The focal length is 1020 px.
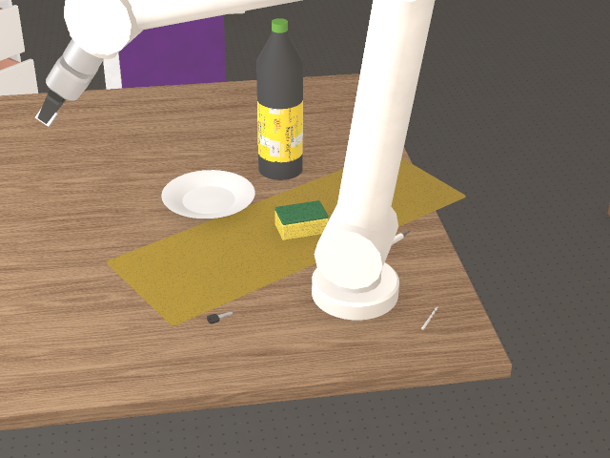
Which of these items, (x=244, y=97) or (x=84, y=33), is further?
(x=244, y=97)

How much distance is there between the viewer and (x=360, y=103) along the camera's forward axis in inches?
57.37

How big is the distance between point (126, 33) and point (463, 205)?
1.922m

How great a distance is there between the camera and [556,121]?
3.738 m

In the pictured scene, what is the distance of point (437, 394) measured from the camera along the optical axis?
2512 mm

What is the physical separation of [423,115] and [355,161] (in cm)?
231.4

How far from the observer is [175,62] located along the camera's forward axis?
10.605 ft

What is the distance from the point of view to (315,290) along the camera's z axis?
1648 mm

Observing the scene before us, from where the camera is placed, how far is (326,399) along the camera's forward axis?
2495 mm

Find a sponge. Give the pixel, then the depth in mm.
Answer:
[300,219], 1803 mm

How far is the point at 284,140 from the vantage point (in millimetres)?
1947

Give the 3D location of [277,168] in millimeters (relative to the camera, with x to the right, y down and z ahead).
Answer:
(-53, -118, 1980)

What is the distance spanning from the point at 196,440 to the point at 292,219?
80.1cm

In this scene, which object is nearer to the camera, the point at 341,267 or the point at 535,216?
the point at 341,267

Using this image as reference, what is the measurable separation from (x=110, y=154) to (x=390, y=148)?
0.793 metres

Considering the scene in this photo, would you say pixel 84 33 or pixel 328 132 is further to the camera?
pixel 328 132

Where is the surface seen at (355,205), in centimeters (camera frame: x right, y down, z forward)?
(7.6, -3.5, 154.1)

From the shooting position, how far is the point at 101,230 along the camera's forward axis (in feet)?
6.040
